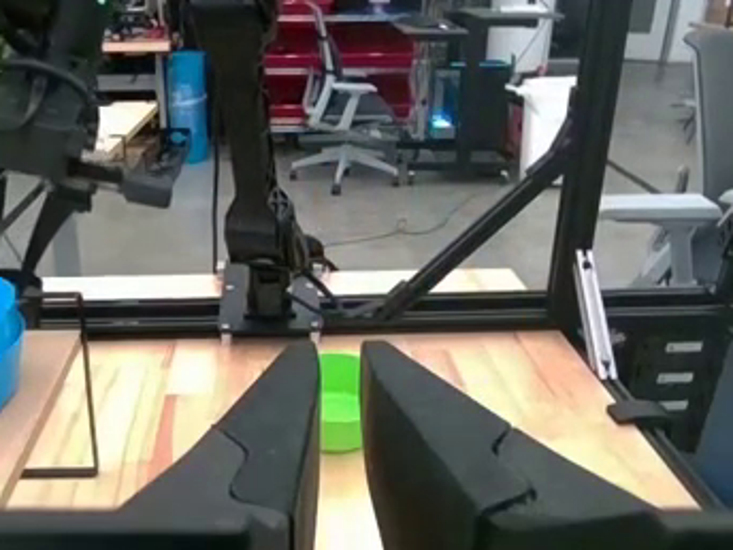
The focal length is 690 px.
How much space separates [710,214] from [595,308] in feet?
2.513

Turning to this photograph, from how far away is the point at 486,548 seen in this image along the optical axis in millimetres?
60

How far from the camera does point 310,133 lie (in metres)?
4.428

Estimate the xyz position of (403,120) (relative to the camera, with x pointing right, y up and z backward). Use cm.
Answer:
(23.9, 105.3, -474.3)

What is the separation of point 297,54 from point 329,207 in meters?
1.237

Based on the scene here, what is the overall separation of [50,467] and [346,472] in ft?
0.895

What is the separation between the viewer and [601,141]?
0.802 metres

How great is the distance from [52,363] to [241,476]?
1.607ft

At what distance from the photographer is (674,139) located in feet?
13.447

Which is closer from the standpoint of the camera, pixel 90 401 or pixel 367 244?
pixel 90 401

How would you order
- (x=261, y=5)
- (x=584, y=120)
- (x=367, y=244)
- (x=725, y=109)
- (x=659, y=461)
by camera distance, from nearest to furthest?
(x=261, y=5), (x=659, y=461), (x=584, y=120), (x=725, y=109), (x=367, y=244)

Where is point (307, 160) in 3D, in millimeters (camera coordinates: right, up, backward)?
(-386, 733, -4411)

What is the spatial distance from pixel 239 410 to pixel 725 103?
79.79 inches

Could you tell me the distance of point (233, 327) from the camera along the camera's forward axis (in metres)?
0.823

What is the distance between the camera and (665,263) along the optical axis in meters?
1.505

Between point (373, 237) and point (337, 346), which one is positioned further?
point (373, 237)

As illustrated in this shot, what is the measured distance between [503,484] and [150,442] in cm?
64.3

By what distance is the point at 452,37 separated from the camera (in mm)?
4183

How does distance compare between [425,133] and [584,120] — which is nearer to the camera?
[584,120]

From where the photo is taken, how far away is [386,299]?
86.9 centimetres

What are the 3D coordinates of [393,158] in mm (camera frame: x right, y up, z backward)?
(161, 765, -4582)

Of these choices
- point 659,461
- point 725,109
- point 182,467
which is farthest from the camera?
point 725,109

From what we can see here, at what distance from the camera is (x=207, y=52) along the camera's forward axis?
2.098 ft
